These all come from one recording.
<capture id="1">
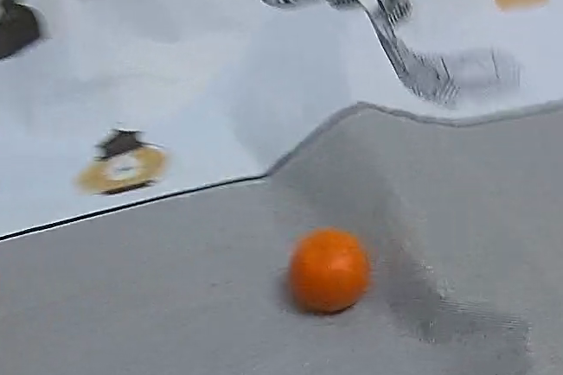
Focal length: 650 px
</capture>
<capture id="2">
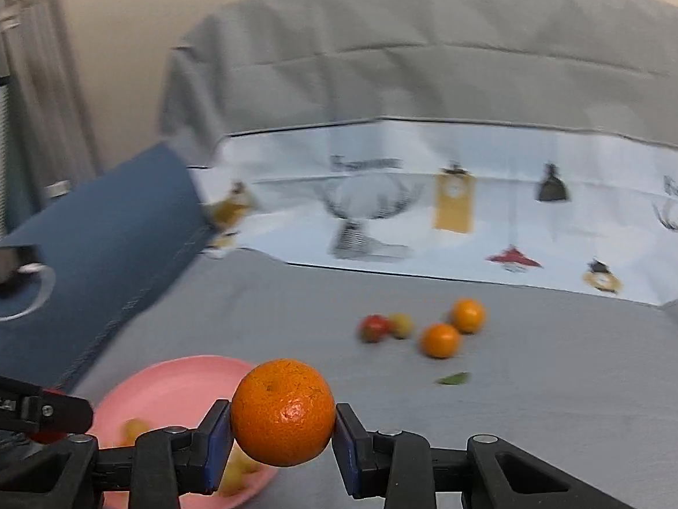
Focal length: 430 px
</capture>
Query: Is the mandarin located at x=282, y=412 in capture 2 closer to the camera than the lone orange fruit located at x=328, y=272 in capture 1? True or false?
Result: true
